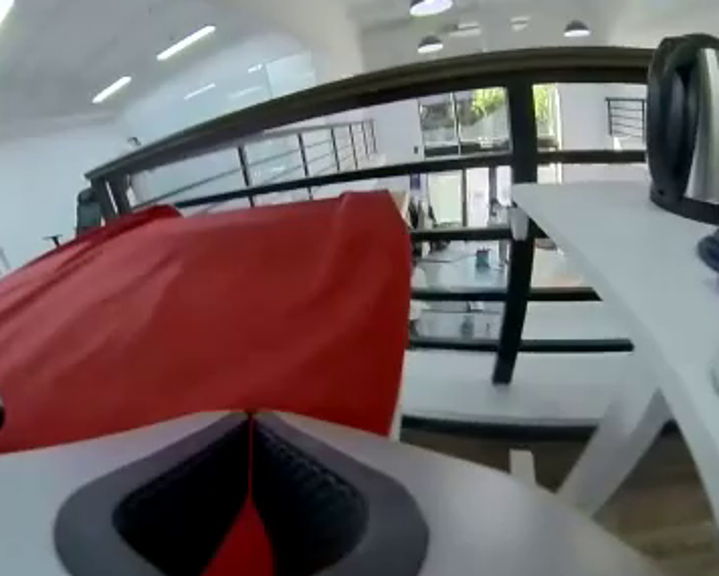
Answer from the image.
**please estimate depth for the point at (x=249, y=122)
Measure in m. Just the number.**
0.733

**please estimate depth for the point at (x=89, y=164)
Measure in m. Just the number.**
4.687

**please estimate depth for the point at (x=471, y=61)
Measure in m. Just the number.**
0.596

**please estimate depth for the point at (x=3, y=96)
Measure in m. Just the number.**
2.410

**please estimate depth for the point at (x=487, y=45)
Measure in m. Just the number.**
5.350

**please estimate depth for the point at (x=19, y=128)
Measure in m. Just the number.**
2.943

